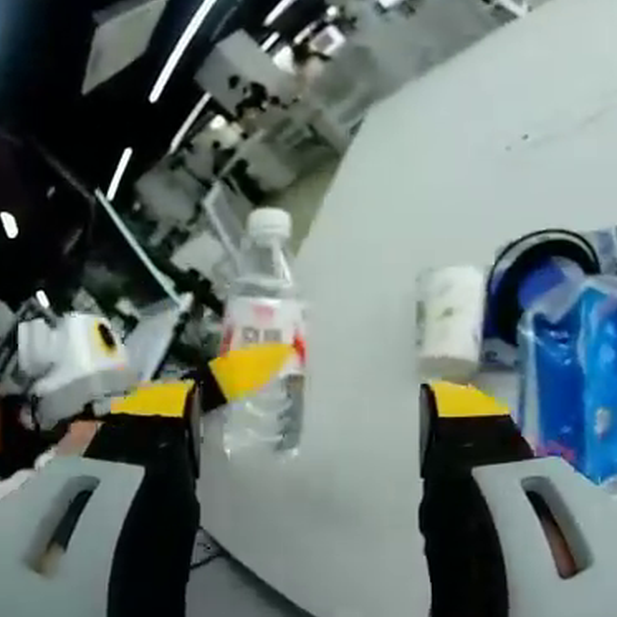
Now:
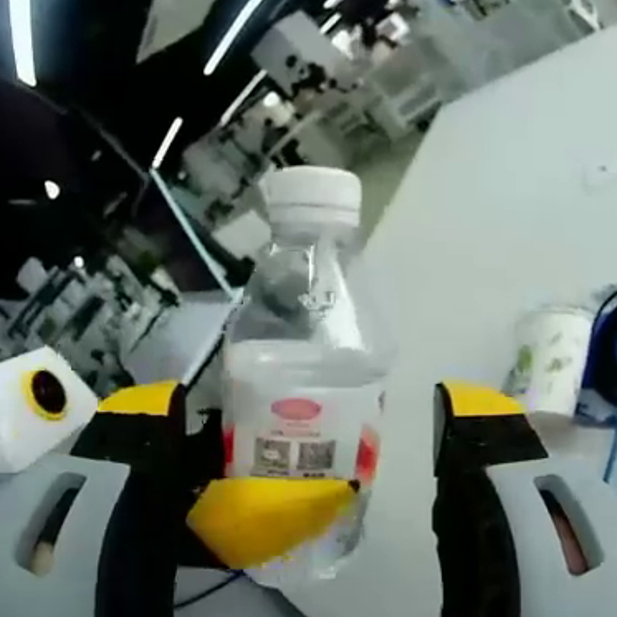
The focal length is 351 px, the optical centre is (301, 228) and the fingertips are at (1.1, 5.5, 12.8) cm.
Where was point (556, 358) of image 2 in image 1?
[448, 307]
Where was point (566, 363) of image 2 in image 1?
[458, 310]
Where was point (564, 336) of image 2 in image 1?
[455, 286]
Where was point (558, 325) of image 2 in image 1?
[448, 277]
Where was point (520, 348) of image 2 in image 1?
[416, 304]
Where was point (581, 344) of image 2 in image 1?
[475, 293]
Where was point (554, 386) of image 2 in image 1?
[449, 333]
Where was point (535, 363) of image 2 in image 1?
[428, 314]
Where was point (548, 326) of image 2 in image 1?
[438, 279]
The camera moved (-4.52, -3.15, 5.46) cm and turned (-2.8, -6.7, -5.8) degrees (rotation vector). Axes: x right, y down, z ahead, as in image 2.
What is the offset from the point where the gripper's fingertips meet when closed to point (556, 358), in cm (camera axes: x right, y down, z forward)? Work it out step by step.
Match in image 1: (448, 307)
Lens distortion: too large to triangulate
Depth ≈ 19.3 cm
Right of the camera ≈ 18.6 cm
Down from the camera ≈ 9.5 cm
From the fingertips = (right, down, depth) - fingertips = (18.6, 9.5, 19.3) - (1.1, 5.5, 12.8) = (17.5, 4.0, 6.5) cm
Between the fingers? no
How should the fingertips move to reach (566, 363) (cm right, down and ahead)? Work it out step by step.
Match in image 1: (458, 310)
Lens distortion: too large to triangulate
Depth ≈ 18.7 cm
Right of the camera ≈ 19.2 cm
Down from the camera ≈ 9.8 cm
From the fingertips = (right, down, depth) - fingertips = (19.2, 9.8, 18.7) - (1.1, 5.5, 12.8) = (18.1, 4.3, 5.9) cm
Between the fingers? no
